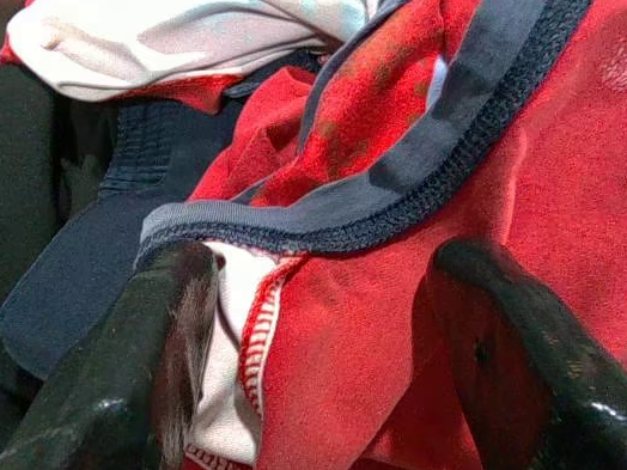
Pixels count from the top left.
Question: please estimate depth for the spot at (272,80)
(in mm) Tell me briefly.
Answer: Maybe 162 millimetres.

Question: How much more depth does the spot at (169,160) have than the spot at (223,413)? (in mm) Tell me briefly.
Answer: 83 millimetres behind.

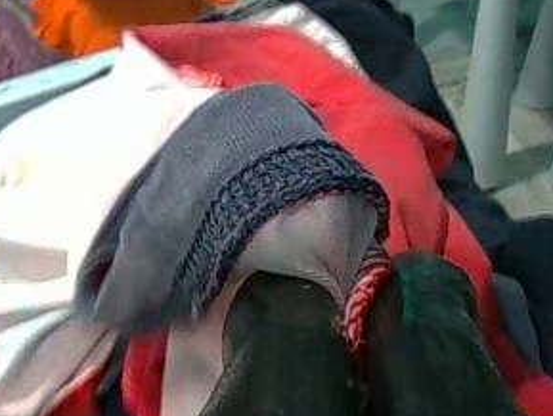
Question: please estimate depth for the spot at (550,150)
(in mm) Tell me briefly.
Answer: Maybe 1287 millimetres.

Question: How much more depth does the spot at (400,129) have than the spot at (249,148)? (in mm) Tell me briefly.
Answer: 188 millimetres behind.

